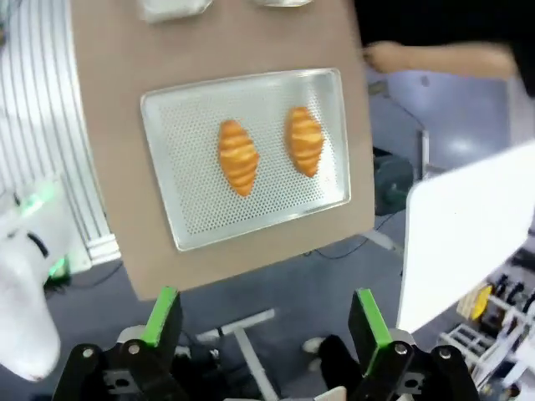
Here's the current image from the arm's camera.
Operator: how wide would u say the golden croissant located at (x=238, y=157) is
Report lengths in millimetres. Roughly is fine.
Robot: 71
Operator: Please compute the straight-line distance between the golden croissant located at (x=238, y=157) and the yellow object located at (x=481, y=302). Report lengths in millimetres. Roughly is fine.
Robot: 3420
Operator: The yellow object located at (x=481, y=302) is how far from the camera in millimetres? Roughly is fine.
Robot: 2648
